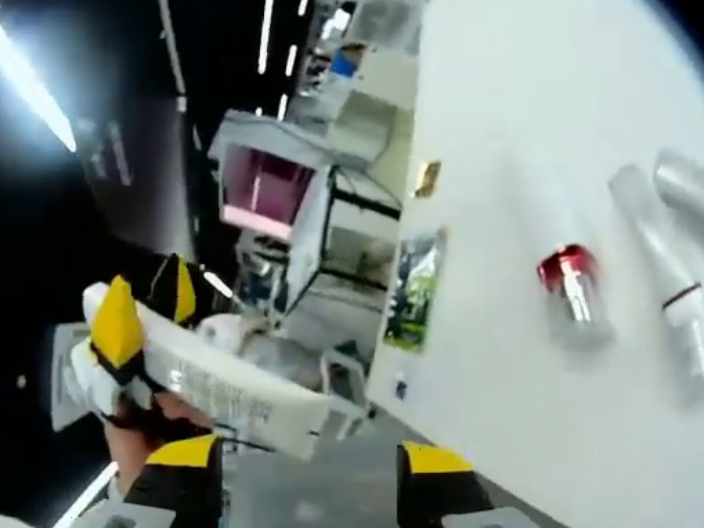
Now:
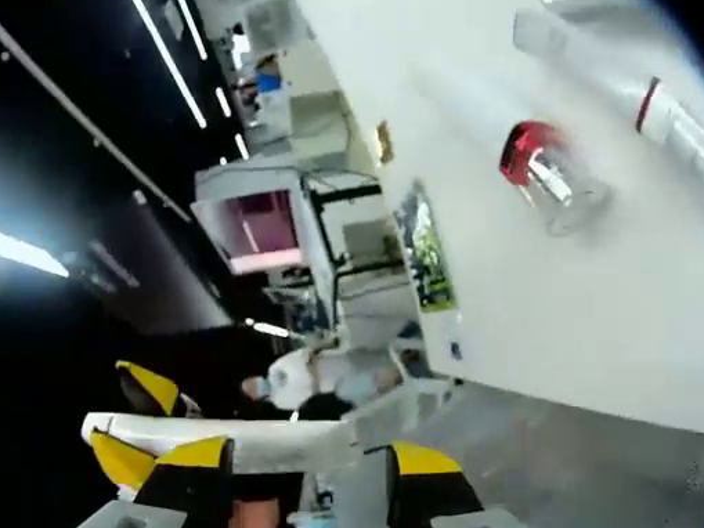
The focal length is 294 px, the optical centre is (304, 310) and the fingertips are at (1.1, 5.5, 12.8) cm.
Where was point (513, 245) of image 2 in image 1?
[507, 330]
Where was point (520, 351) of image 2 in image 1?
[465, 419]
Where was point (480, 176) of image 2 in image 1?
[510, 260]
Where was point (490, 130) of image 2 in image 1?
[550, 235]
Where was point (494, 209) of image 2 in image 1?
[507, 293]
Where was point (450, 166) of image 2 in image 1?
[484, 235]
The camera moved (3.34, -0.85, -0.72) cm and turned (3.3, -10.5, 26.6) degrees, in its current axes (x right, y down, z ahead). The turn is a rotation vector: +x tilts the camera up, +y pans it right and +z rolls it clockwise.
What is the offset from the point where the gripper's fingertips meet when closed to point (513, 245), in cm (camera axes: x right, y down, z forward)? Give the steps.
Same point in image 1: (507, 330)
Lens distortion: significant, but it mostly cancels in the depth
Without the rotation = (507, 330) rotated by (-3.3, 10.5, -26.6) degrees = (585, 229)
Disparity in x = 585 - 513 = 72 px
Pixels from centre = 585 - 304 = 281 px
Depth = (focal length * move right - pixels from centre * move ahead) / disparity = (294 * 3.34 - 281 * (-0.72)) / 72 = (981.96 - (-202.32)) / 72 = 1184.28 / 72 = 16.4 cm
Right of the camera ~ 14.6 cm
Down from the camera ~ -4.6 cm
Offset = (right, down, depth) - fingertips = (14.6, -4.6, 16.4) - (1.1, 5.5, 12.8) = (13.5, -10.1, 3.6) cm
Between the fingers? no
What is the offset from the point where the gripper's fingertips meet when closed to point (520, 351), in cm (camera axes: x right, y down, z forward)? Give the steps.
Same point in image 1: (465, 419)
Lens distortion: too large to triangulate
Depth ~ 18.4 cm
Right of the camera ~ 17.0 cm
Down from the camera ~ 3.3 cm
Offset = (right, down, depth) - fingertips = (17.0, 3.3, 18.4) - (1.1, 5.5, 12.8) = (15.9, -2.2, 5.6) cm
Between the fingers? no
